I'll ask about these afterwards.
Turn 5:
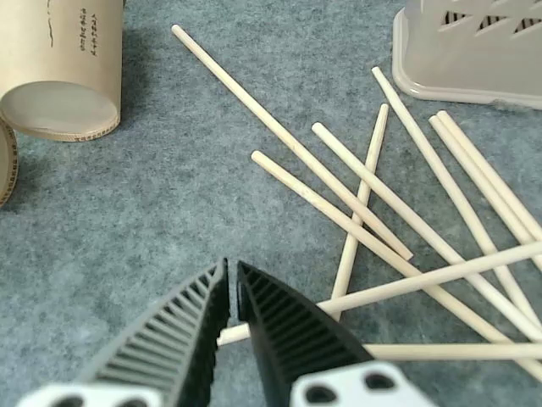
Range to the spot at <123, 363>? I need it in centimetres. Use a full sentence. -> The depth at the spot at <123, 363> is 8.2 cm.
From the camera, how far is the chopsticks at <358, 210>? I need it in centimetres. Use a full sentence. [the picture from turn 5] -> The chopsticks at <358, 210> appear at a camera distance of 18.9 cm.
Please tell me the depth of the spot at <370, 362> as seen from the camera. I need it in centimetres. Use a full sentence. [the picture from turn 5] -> The spot at <370, 362> lies at roughly 8.0 cm from the camera.
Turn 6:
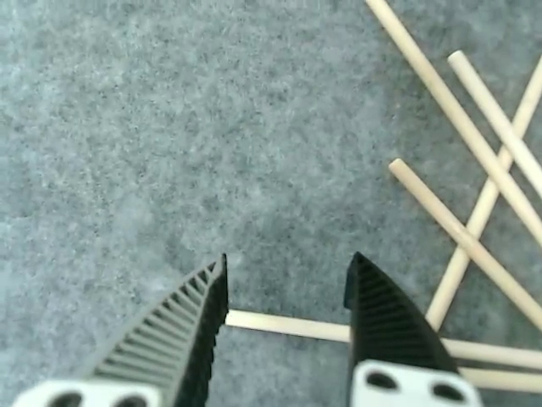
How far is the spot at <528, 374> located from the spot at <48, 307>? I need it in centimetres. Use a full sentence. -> The spot at <528, 374> and the spot at <48, 307> are 19.1 cm apart.
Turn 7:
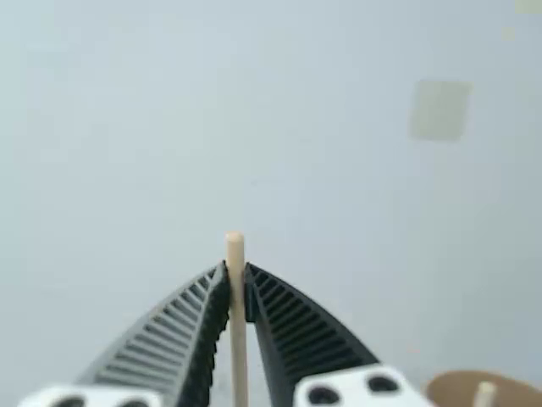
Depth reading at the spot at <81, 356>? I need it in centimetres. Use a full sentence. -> Measured from the camera, the spot at <81, 356> is 40.6 cm away.
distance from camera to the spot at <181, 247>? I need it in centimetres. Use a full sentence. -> By my estimate, the spot at <181, 247> is 40.4 cm from the camera.
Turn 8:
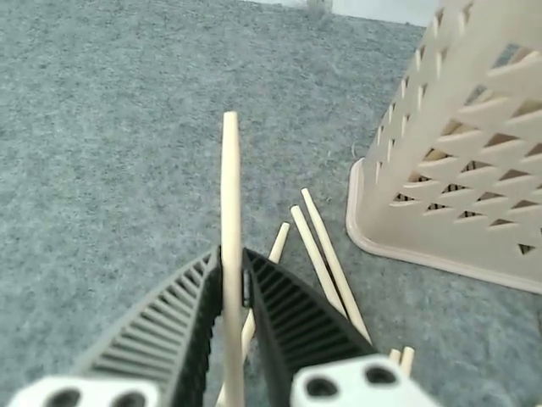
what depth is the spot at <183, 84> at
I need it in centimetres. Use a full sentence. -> The estimated depth of the spot at <183, 84> from the camera is 28.2 cm.
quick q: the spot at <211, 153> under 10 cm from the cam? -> no
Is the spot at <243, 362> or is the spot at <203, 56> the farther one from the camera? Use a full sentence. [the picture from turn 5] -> Measured from the camera, the farther of the spot at <243, 362> and the spot at <203, 56> is the spot at <203, 56>.
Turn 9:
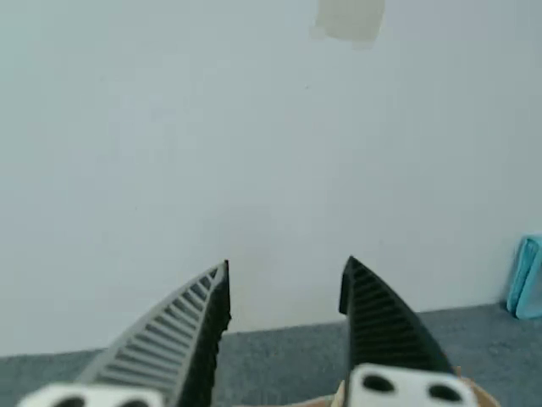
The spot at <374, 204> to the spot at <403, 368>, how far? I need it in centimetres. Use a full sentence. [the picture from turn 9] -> The spot at <403, 368> lies at a distance from the spot at <374, 204> of about 34.1 cm.
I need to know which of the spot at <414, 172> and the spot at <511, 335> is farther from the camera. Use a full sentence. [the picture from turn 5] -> Of the spot at <414, 172> and the spot at <511, 335>, the camera is farther from the spot at <414, 172>.
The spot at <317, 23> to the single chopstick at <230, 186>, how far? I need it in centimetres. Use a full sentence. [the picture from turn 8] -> The Euclidean distance from the spot at <317, 23> to the single chopstick at <230, 186> measures 27.4 cm.
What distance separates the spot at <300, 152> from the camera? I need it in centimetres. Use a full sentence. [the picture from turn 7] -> The range from the camera to the spot at <300, 152> is 40.0 cm.
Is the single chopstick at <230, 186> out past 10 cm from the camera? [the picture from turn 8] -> yes
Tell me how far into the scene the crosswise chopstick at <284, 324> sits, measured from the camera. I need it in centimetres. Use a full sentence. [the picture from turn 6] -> The crosswise chopstick at <284, 324> sits 15.2 cm from the camera.
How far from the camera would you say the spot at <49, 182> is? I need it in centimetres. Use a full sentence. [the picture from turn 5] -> Looking through the camera, the spot at <49, 182> is about 20.8 cm away.
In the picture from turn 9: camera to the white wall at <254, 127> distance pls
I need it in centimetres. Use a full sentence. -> Seen from the camera, the white wall at <254, 127> lies at a depth of 33.0 cm.
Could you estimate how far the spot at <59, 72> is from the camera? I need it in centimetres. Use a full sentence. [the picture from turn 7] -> The depth at the spot at <59, 72> is 37.2 cm.
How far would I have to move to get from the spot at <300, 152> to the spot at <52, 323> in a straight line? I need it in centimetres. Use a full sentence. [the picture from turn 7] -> Going straight from the spot at <300, 152> to the spot at <52, 323> covers 31.5 cm.
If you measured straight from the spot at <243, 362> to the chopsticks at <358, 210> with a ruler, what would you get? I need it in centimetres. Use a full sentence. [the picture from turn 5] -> The distance separating the spot at <243, 362> and the chopsticks at <358, 210> is roughly 8.9 cm.
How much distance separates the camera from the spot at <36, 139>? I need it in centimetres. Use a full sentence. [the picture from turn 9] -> The distance from the camera to the spot at <36, 139> is 28.9 cm.
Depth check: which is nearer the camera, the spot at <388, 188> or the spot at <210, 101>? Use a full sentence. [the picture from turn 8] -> When the spot at <388, 188> and the spot at <210, 101> are compared by distance to the camera, the closer is the spot at <388, 188>.
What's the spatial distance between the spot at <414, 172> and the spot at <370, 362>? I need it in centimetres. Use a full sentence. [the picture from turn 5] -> The Euclidean distance from the spot at <414, 172> to the spot at <370, 362> measures 14.3 cm.
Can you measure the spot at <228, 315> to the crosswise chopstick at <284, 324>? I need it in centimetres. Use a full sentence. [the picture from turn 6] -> The vector from the spot at <228, 315> to the crosswise chopstick at <284, 324> has a length of 2.3 cm.
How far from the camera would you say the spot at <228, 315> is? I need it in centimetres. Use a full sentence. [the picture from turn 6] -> Measured from the camera, the spot at <228, 315> is 15.4 cm away.
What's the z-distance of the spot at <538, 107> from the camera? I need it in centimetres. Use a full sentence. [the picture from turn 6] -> The distance between the lens and the spot at <538, 107> is 15.5 cm.
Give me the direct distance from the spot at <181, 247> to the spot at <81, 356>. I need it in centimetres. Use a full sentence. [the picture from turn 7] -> The segment joining the spot at <181, 247> and the spot at <81, 356> has a length of 15.7 cm.
